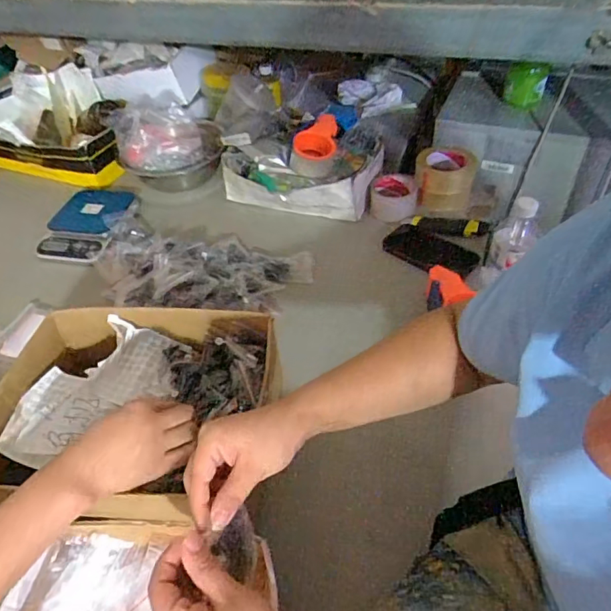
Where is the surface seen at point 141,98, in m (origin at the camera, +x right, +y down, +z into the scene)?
(-0.430, -0.544, 1.275)

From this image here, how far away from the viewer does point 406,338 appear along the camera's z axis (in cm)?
46.2

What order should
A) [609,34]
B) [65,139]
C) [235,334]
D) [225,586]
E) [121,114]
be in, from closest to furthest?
[225,586] < [235,334] < [609,34] < [121,114] < [65,139]

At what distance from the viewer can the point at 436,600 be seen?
418 millimetres

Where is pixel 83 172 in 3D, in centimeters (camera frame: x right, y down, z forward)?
(-52.2, -31.2, 114.4)

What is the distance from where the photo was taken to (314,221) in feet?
3.28

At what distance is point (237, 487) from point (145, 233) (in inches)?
27.62

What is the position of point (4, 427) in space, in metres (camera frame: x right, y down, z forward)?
(-0.355, 0.144, 0.572)

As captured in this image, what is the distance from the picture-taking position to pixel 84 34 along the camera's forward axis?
124.5 cm

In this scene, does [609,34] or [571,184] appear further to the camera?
[571,184]

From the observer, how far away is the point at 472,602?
41.2 centimetres

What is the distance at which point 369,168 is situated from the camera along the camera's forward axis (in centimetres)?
95.2

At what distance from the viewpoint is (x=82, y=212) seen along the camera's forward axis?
3.318 feet

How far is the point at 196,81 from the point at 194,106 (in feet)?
0.21

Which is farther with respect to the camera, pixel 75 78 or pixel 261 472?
pixel 75 78

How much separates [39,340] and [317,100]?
109.1 cm

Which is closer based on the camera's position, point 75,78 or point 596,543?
point 596,543

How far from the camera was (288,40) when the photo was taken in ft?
3.28

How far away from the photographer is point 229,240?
953mm

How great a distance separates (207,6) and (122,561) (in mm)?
998

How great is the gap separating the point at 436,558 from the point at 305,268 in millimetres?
536

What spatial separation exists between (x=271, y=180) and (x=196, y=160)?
33.7cm

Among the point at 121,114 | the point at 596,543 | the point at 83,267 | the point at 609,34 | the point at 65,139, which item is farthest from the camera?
the point at 65,139
